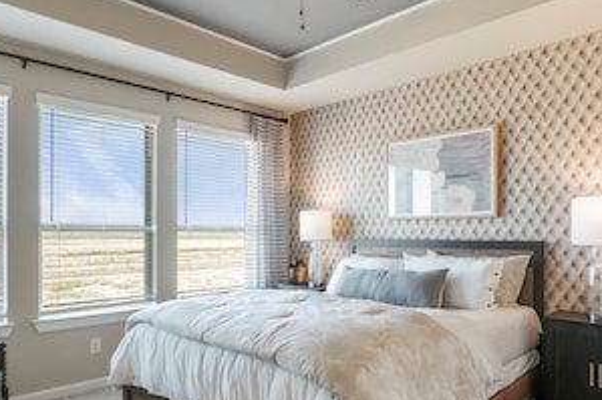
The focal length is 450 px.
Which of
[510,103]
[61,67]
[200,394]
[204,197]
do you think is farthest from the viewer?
[204,197]

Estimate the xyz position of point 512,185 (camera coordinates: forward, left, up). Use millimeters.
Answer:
(3539, -1832, 116)

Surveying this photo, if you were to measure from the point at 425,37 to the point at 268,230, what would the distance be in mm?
2916

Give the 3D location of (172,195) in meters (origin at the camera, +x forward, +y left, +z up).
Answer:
(4.87, 1.19, 0.01)

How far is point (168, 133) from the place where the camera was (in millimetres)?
4850

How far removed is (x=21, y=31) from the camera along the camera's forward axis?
3.92 metres

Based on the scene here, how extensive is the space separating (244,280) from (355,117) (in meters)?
2.25

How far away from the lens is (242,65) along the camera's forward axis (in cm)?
461

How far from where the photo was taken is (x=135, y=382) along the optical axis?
121 inches

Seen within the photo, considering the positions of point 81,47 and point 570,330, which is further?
point 81,47

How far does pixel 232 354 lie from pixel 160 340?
78cm

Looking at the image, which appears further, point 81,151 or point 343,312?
point 81,151

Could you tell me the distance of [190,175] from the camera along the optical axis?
5.02 meters

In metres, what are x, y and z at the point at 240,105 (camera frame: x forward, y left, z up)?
(5.37, 0.58, 1.04)

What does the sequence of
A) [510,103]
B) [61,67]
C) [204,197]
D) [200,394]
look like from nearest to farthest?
[200,394] → [510,103] → [61,67] → [204,197]

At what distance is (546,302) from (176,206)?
3.64m

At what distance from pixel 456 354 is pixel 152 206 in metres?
3.50

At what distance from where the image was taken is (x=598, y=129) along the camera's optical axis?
118 inches

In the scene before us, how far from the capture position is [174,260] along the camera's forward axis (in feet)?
15.9

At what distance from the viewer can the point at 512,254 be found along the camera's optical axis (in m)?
3.38

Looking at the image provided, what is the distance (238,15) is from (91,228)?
228 cm

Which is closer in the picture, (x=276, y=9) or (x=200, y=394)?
(x=200, y=394)

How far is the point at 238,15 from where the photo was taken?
4006mm
